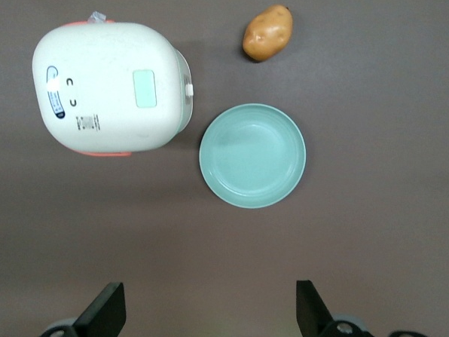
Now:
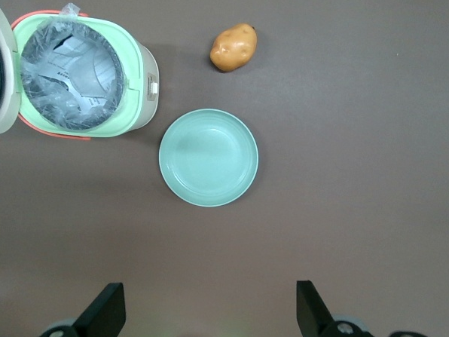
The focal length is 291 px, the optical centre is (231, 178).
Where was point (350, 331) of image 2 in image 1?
on the gripper
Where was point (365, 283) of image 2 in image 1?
[434, 272]
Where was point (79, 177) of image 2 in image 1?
[121, 191]
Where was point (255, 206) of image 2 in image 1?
[306, 202]
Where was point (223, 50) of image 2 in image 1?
[257, 37]
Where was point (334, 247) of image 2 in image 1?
[397, 237]
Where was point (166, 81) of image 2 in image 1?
[198, 81]
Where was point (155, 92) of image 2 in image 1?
[191, 94]
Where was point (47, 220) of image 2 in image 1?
[95, 237]
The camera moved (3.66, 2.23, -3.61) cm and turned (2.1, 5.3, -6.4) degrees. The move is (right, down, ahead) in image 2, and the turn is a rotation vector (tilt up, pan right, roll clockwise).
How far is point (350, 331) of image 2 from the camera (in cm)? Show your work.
Match in image 1: it moves with the camera, so can't triangulate
Depth: about 9.2 cm
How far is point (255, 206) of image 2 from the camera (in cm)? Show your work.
Match in image 1: (306, 202)
Lens distortion: small
With the camera's turn undone = (306, 202) rotated by (-2.1, -5.3, 6.4) degrees = (275, 219)
Disparity in x = 275 - 255 = 20 px
Pixels from centre = 275 - 231 = 44 px
Depth = (focal length * move right - pixels from centre * move ahead) / disparity = (291 * 3.66 - 44 * (-3.61)) / 20 = (1065.06 - (-158.84)) / 20 = 1223.9 / 20 = 61.2 cm
